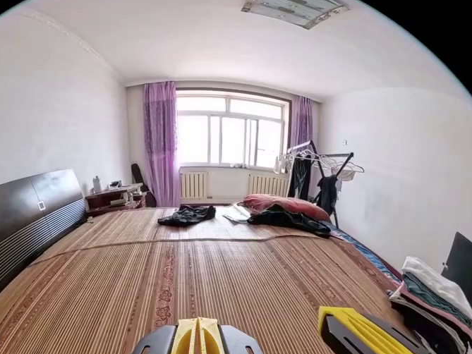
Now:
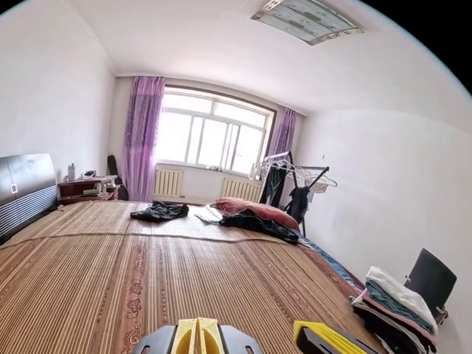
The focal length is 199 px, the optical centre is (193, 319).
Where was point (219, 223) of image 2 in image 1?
[248, 222]
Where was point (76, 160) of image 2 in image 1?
[100, 172]
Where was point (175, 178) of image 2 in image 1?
[200, 179]
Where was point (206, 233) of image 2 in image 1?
[234, 233]
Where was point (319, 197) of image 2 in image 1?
[348, 185]
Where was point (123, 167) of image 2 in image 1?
[148, 174]
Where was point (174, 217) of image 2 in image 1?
[201, 220]
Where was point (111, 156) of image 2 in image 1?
[134, 165]
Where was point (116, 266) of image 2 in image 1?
[145, 275]
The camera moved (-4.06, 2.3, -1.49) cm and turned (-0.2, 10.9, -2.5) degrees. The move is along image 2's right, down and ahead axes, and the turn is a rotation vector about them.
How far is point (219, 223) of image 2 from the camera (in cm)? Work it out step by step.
Match in image 1: (248, 222)
Lens distortion: too large to triangulate
Depth by eye: about 218.2 cm
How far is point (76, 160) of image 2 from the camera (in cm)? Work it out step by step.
Match in image 1: (100, 172)
Lens distortion: too large to triangulate
Depth by eye: about 305.4 cm
